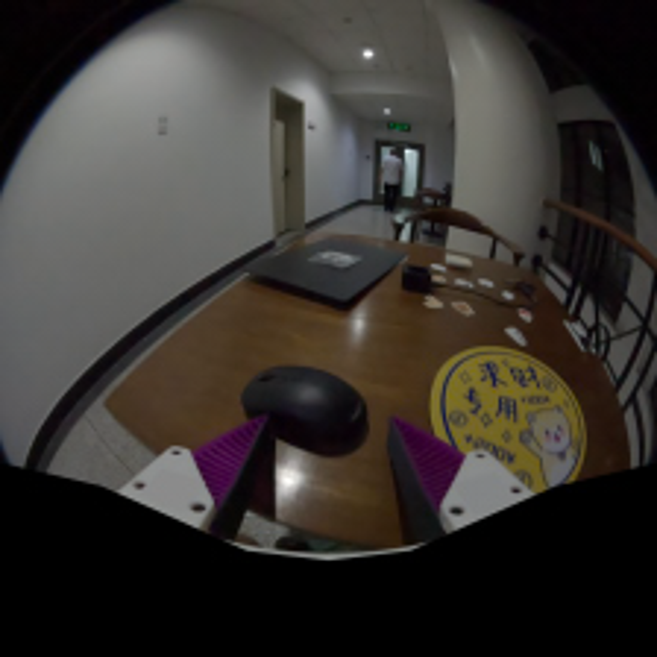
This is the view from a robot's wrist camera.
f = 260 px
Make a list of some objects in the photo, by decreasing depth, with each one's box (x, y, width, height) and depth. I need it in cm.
- wooden chair: [414, 185, 38, 53]; 404.9 cm
- wooden chair: [405, 208, 120, 59]; 115.8 cm
- black laptop: [246, 238, 162, 67]; 46.1 cm
- small black box: [402, 264, 29, 29]; 41.4 cm
- small white sticker: [504, 326, 24, 20]; 32.3 cm
- round yellow mouse pad: [431, 346, 156, 147]; 21.3 cm
- black computer mouse: [241, 367, 126, 88]; 17.8 cm

